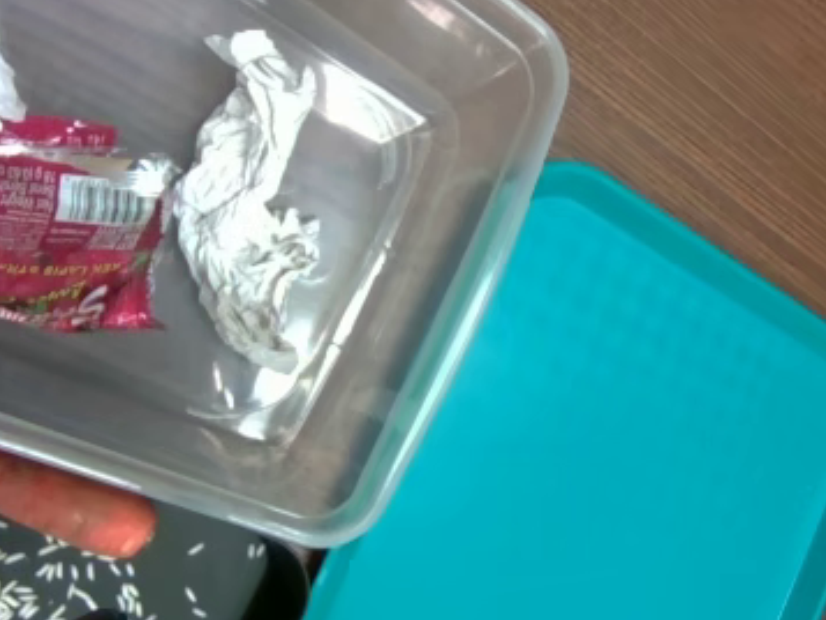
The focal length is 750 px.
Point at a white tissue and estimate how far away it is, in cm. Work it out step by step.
Position in the image: (248, 244)
Edges: (241, 33), (251, 359)
Apparent span = sqrt((251 - 241)^2 + (359 - 33)^2) = 326 px
Physical span: about 11.9 cm
Depth = focal length * physical span / apparent span = 750 * 11.9 / 326 = 27.4 cm
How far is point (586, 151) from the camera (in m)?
0.373
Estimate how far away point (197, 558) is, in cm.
31.3
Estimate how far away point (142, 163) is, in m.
0.269
